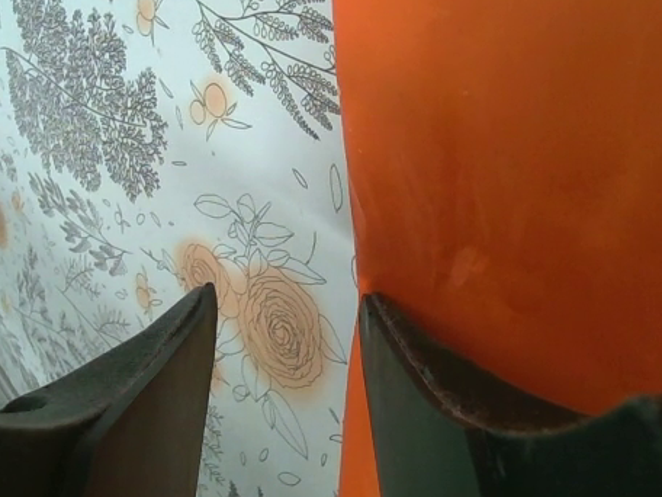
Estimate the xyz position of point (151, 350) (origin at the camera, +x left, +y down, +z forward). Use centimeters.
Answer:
(3.1, 1.8, 9.8)

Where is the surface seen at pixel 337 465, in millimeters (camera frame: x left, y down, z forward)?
(-2, 69, 184)

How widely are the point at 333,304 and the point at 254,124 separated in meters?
0.059

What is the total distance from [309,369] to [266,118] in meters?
0.079

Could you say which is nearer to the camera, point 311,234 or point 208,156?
point 311,234

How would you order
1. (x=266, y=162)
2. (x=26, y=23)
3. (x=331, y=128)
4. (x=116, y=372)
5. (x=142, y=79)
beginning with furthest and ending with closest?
(x=26, y=23)
(x=142, y=79)
(x=266, y=162)
(x=331, y=128)
(x=116, y=372)

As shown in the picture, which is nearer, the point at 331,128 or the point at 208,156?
the point at 331,128

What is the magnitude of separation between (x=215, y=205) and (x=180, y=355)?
0.330ft

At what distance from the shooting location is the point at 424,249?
138 millimetres

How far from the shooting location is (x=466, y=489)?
0.060 metres

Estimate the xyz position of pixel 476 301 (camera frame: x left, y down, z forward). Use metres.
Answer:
(-0.033, 0.012, 0.132)

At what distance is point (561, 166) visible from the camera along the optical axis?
0.111 m

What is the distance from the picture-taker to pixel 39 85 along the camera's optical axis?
0.270 metres

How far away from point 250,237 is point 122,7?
101 millimetres

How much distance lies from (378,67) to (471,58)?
24 mm

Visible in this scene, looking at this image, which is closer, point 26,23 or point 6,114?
point 26,23

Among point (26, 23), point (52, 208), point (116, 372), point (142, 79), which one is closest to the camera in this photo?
point (116, 372)

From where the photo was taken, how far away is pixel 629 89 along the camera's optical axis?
0.326 ft

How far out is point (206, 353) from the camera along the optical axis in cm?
12.9

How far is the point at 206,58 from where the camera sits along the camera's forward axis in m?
0.178

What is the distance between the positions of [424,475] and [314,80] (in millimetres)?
105

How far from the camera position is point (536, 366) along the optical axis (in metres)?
0.127

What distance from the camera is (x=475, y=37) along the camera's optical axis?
11.5cm
